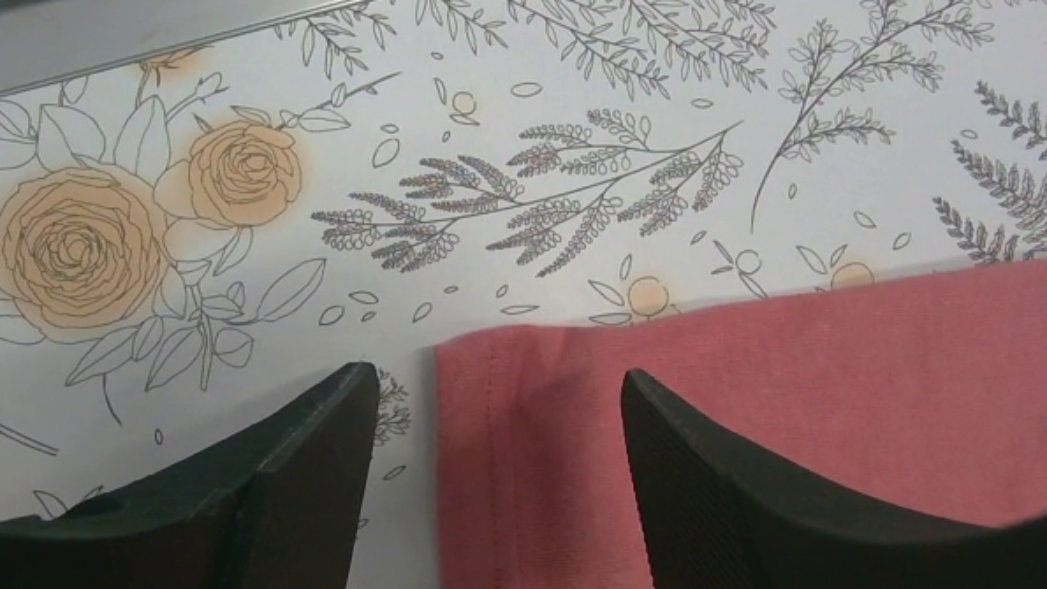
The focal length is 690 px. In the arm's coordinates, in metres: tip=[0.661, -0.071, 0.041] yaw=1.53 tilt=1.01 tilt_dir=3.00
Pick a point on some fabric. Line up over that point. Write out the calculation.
Fabric: pixel (922, 392)
Where the gripper would land: (482, 382)
Gap right in the picture ≈ 0.118 m
Gap up in the picture ≈ -0.002 m
Picture right, in the arm's axes = (cos(yaw), sin(yaw)) = (cos(1.53), sin(1.53)) = (0.041, 0.999)
Picture up, in the arm's axes = (-sin(yaw), cos(yaw)) = (-0.999, 0.041)
Move = gap right × picture right + gap up × picture up = 0.118 × (0.041, 0.999) + (-0.002) × (-0.999, 0.041) = (0.007, 0.118) m
New position = tip + move = (0.661, -0.071) + (0.007, 0.118) = (0.668, 0.047) m
Distance to move = √(0.007² + 0.118²) = 0.118 m
Lined up before the move (within 0.02 m)? 0.118 ≥ 0.02, so no
